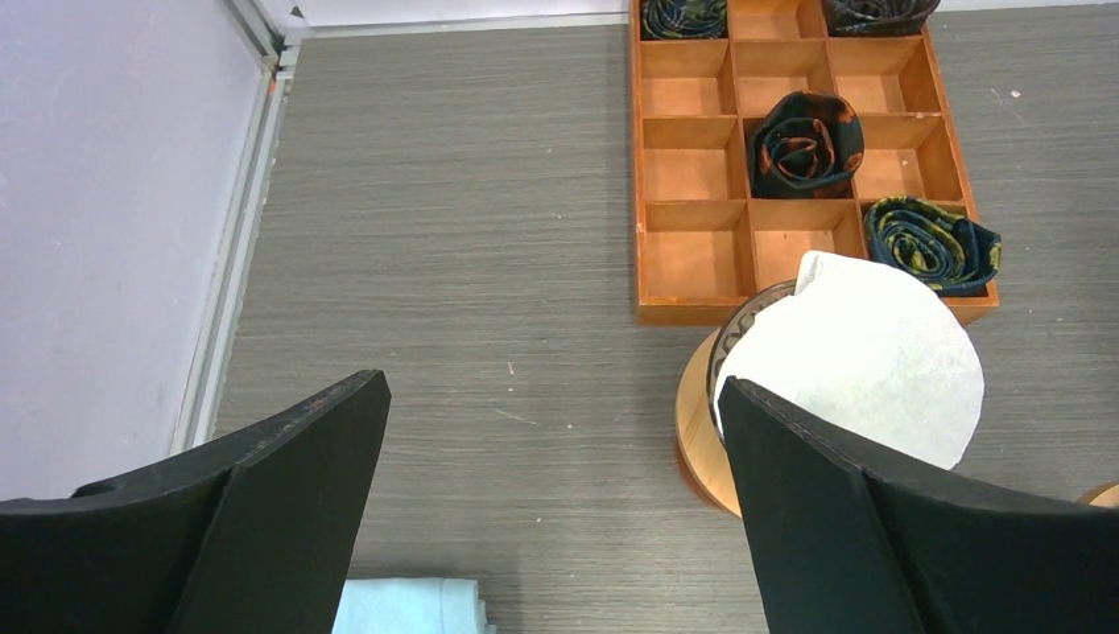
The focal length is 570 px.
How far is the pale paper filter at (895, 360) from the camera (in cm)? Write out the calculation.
True size ≈ 9.3 cm
Opposite edges: (757, 315), (983, 389)
Apparent size = √((983 - 757)² + (389 - 315)²) = 238 px
Depth = focal length · true size / apparent size = 570 · 9.3 / 238 = 22.3 cm
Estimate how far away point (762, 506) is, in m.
0.12
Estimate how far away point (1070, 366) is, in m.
0.44
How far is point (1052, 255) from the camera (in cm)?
46.8
